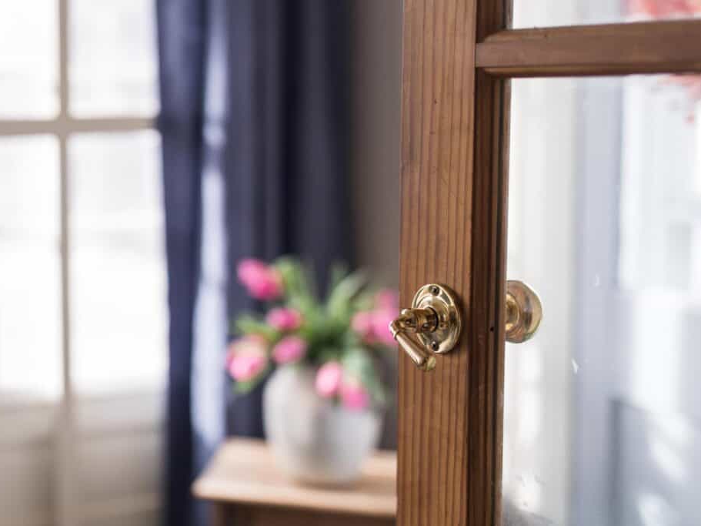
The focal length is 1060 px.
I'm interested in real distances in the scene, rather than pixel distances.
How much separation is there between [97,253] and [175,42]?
1.60 ft

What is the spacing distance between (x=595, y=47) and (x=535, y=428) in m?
0.33

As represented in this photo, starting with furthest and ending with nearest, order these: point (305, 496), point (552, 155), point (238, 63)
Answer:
1. point (238, 63)
2. point (305, 496)
3. point (552, 155)

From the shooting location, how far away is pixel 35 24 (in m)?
2.11

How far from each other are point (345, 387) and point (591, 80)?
118 cm

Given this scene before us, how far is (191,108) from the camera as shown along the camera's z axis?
7.75 feet

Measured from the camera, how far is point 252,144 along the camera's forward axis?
240 cm

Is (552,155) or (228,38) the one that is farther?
(228,38)

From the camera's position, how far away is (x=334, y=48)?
2.54 meters

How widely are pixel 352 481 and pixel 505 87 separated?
1.28 m

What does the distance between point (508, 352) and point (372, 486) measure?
3.89 feet

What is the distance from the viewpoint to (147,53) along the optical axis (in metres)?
2.31

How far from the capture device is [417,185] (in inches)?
38.0

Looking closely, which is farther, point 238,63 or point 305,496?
point 238,63

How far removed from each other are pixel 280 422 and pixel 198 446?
17.8 inches

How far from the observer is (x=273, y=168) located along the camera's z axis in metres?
2.45

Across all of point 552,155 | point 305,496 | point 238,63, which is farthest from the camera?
point 238,63

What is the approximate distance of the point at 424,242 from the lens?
0.96 metres

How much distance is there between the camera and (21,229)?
2.13m

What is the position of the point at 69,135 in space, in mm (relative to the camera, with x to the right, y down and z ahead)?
(-580, -262, 2197)

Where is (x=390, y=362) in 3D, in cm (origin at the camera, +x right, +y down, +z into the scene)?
(10, 25, 264)

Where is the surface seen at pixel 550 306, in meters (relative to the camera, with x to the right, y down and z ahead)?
(0.17, 0.04, 0.93)
